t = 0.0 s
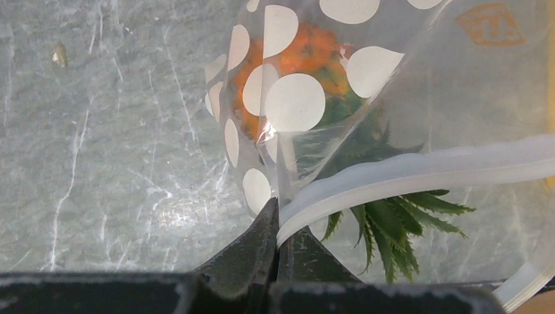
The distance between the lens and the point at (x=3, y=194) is 374 millimeters.
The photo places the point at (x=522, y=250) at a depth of 364 millimeters.
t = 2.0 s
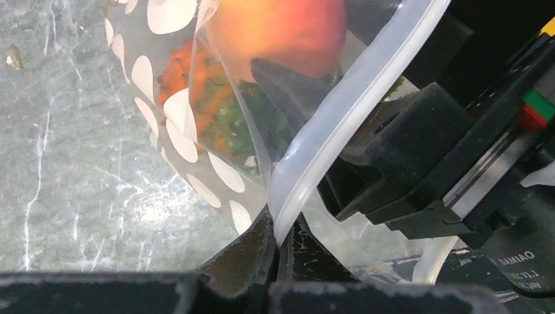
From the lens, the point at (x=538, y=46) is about 117 millimeters away.
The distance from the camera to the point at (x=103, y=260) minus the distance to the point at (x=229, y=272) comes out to 311 millimeters.
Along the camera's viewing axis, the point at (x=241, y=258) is 89 millimeters out.
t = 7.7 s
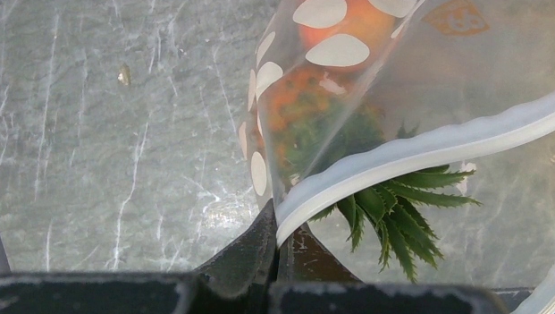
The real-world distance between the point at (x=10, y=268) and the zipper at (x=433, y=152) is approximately 524 millimeters.
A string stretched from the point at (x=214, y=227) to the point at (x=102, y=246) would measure 131 millimeters.
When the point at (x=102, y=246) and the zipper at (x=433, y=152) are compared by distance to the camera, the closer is the zipper at (x=433, y=152).
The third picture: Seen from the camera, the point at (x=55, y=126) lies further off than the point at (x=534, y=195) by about 59 millimeters.
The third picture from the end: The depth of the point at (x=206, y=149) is 354 millimeters.
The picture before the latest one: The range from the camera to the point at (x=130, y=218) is 380 millimeters.
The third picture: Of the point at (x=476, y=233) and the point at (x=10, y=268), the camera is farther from the point at (x=10, y=268).
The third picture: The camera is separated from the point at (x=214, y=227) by 408 millimeters.
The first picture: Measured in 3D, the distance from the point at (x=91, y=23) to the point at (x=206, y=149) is 142 millimeters.
